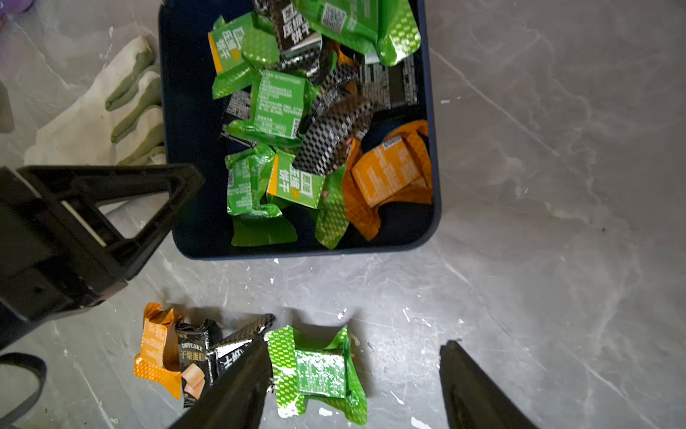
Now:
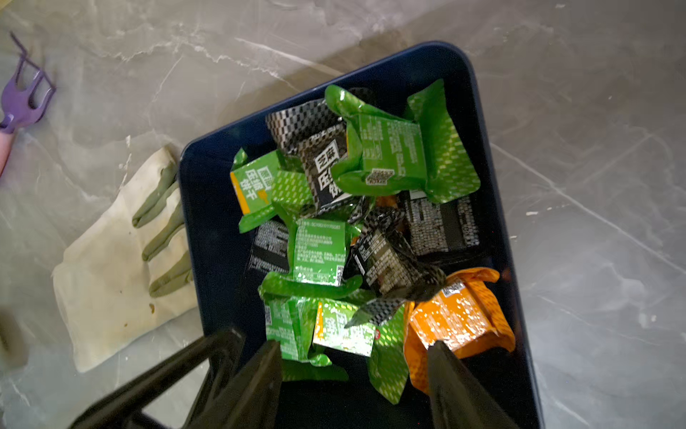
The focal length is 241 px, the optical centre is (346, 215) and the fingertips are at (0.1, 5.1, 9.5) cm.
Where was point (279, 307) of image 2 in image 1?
[240, 166]
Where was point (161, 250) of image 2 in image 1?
[129, 133]
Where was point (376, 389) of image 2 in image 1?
[320, 242]
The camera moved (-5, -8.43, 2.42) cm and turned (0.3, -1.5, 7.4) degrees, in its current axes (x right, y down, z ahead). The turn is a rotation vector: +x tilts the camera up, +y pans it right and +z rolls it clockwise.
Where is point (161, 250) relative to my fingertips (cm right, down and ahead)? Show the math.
Same point in image 1: (129, 133)
Lens distortion: small, but non-square pixels can throw off triangulation
Depth ≈ 24.1 cm
Right of the camera ≈ -18.5 cm
Down from the camera ≈ 3.3 cm
Offset = (right, down, depth) − fingertips = (-18.5, 3.3, 24.1) − (0.1, 5.1, 9.5) = (-18.6, -1.8, 14.6) cm
Is that point where the fingertips would close? no
